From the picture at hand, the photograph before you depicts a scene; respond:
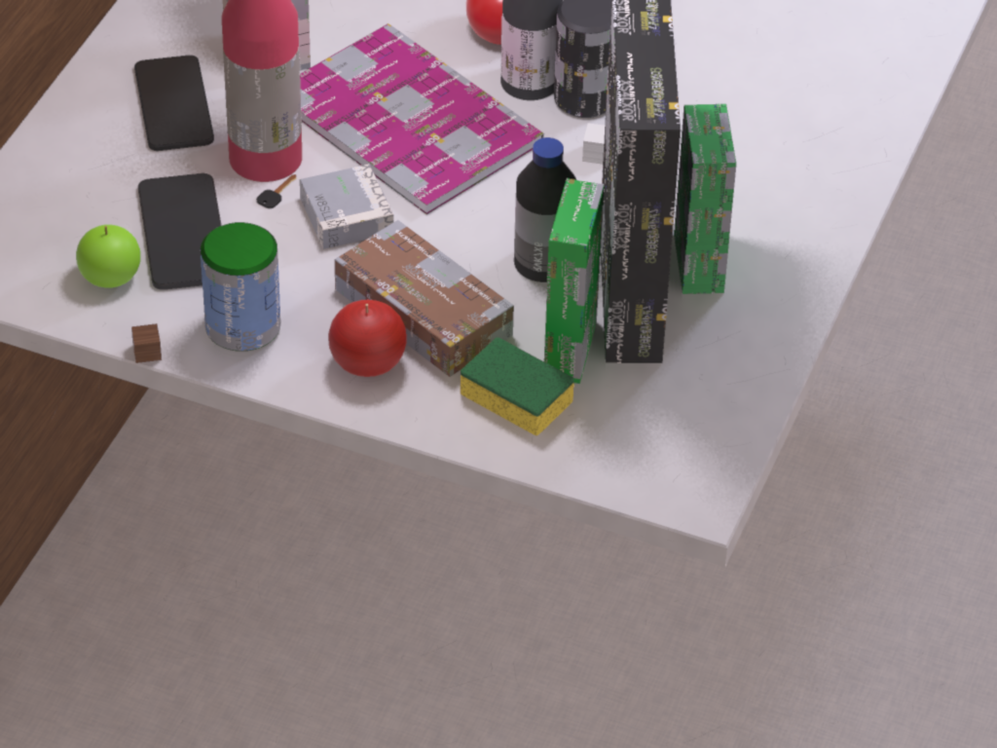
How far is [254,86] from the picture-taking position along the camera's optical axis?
10.526 feet

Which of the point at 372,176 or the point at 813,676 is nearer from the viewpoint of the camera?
the point at 372,176

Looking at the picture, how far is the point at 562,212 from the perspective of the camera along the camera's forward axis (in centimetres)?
300.5

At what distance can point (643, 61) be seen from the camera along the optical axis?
2.98 metres

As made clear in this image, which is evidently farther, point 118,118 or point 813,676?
point 813,676

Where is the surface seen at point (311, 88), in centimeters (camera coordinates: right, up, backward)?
(-19.7, 30.1, -338.4)

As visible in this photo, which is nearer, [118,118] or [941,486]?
[118,118]

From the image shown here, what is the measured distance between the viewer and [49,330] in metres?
3.14

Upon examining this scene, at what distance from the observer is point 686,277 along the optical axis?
317.7 centimetres

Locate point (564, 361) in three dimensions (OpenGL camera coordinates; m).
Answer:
(0.063, 0.012, -3.086)

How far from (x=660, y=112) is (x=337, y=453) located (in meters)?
1.30

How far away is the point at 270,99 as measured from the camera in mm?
3222

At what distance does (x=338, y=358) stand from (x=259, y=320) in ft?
0.29

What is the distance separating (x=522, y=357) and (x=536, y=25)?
0.42m

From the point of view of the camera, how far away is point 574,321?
3.04m

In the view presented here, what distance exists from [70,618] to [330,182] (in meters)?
0.90

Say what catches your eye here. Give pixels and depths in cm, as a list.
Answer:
- can (582, 56): 331.6 cm
- cube (146, 343): 309.6 cm

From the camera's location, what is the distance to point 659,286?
3051 millimetres
